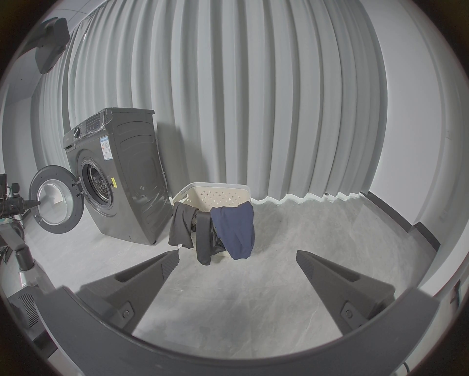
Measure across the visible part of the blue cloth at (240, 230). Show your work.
Actual size ≈ 16.0 cm
Opposite edges: (217, 235), (254, 228)
Size in pixels = √((254 − 217)² + (235 − 228)²) = 38 px
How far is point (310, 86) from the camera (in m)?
0.747
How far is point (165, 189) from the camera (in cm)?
92.3
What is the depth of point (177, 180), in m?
1.115
